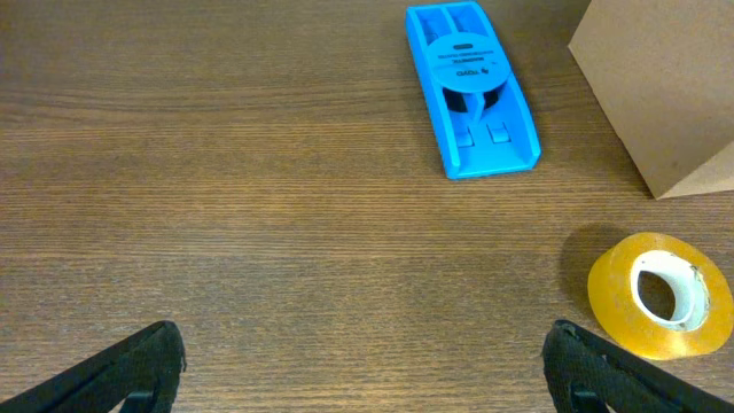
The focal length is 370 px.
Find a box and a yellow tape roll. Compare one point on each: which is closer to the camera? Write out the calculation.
Box: at (650, 46), depth ≈ 19.6 cm
Yellow tape roll: at (692, 334), depth ≈ 15.9 cm
Compare the depths: 15.9 < 19.6
Closer to the camera: yellow tape roll
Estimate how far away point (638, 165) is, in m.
0.217
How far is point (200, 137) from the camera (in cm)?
24.6
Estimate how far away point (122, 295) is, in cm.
19.6
